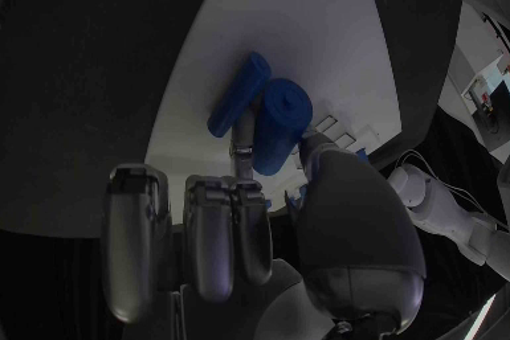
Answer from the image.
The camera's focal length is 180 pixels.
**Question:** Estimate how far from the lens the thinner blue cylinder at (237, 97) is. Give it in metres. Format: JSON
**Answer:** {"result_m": 0.09}

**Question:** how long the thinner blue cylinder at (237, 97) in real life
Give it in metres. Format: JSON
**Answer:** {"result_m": 0.05}

